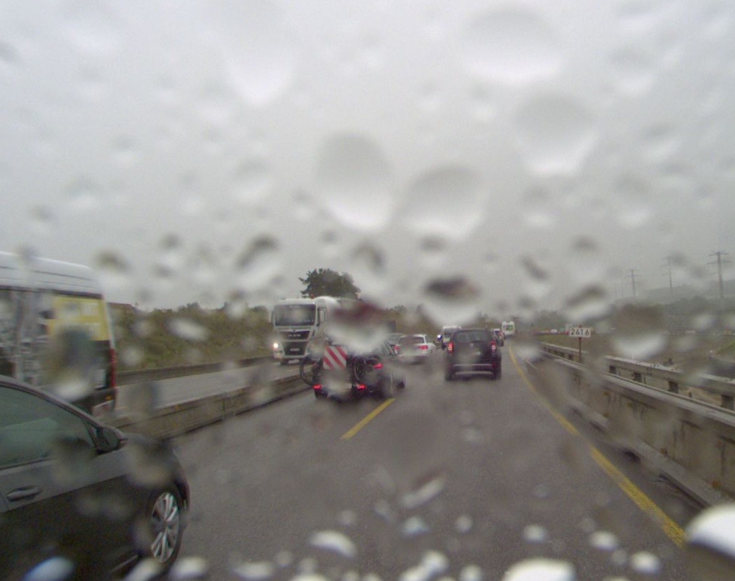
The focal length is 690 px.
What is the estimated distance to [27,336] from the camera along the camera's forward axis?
893 cm

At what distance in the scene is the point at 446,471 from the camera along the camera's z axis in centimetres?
738

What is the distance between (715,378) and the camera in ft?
23.1

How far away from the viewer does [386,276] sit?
14.7 m

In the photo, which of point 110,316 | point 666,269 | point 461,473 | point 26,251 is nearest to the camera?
point 461,473

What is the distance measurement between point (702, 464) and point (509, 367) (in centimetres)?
1119

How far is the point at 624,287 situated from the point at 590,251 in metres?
1.19

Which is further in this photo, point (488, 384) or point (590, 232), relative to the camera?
point (488, 384)

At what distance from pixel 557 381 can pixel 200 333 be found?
42.5 metres

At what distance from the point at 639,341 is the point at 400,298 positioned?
602cm

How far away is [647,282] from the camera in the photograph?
51.9ft

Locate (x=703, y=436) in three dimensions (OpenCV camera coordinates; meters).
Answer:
(2.90, 1.23, 5.49)

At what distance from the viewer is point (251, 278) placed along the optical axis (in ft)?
47.9

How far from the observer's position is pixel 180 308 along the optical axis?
191ft

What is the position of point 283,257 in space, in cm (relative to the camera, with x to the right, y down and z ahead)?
(-165, -65, 1467)

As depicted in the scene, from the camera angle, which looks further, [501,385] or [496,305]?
[496,305]

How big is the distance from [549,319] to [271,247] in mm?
6969

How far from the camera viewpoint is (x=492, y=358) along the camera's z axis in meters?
20.2

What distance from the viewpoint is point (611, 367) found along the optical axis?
52.4 feet

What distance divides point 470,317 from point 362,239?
6.78 meters

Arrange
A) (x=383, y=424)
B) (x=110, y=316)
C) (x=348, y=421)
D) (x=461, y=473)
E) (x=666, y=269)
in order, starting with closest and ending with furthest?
(x=461, y=473), (x=110, y=316), (x=348, y=421), (x=383, y=424), (x=666, y=269)

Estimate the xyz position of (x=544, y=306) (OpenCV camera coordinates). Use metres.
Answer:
(4.47, 0.40, 16.58)

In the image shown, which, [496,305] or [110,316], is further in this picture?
[496,305]
